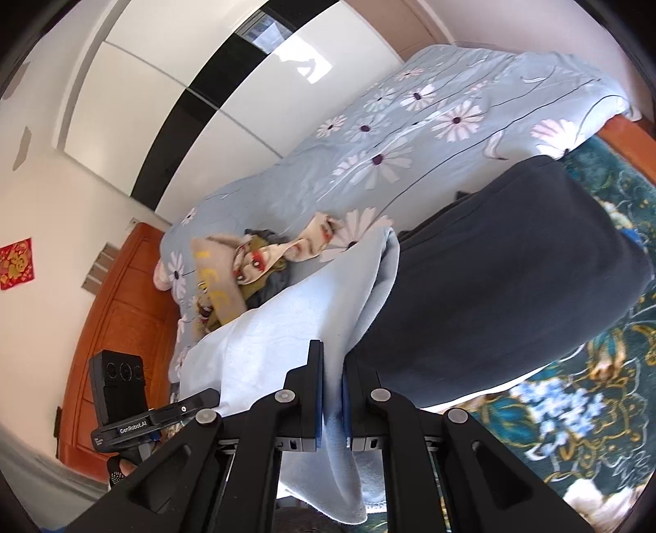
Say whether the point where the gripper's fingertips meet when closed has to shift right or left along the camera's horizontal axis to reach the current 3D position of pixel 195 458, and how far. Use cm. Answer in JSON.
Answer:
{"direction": "left", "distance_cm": 3.5}

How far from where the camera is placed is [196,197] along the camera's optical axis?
5.227 feet

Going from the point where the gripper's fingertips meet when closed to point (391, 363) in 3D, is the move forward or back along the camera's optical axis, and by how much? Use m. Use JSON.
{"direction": "forward", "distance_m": 0.136}

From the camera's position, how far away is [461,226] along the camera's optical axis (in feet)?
0.842

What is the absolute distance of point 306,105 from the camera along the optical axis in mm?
1214

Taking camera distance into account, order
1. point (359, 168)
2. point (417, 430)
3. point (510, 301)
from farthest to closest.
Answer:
point (359, 168) → point (510, 301) → point (417, 430)

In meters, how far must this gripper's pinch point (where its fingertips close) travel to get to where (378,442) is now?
0.066

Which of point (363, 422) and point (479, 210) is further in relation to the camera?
point (479, 210)

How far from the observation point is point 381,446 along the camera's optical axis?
0.066 metres

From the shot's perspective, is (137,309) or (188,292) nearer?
(188,292)

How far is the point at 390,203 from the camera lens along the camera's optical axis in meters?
0.445

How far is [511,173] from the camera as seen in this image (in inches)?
8.56

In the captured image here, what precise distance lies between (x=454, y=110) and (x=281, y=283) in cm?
59.0

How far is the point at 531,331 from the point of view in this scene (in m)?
0.171

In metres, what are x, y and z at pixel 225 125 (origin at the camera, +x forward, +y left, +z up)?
(1.242, 0.618, 0.947)

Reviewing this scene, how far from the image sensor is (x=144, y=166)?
1382 mm

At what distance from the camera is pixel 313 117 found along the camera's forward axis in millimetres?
1276

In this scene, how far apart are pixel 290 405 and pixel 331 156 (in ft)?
2.776

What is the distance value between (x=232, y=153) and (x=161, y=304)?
108.4 centimetres

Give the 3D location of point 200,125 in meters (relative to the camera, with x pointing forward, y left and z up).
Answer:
(1.262, 0.818, 1.006)

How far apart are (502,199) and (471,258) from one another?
0.265ft

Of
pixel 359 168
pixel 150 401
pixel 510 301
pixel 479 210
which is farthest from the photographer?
pixel 150 401

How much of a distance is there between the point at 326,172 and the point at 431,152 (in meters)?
0.398

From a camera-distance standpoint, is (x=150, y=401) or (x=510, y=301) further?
(x=150, y=401)

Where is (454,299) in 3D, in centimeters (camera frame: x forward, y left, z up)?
(23.6, -13.2, -2.0)

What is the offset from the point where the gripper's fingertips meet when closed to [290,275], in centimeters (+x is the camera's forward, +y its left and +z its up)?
(47.1, 8.8, 4.8)

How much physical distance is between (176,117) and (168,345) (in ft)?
4.831
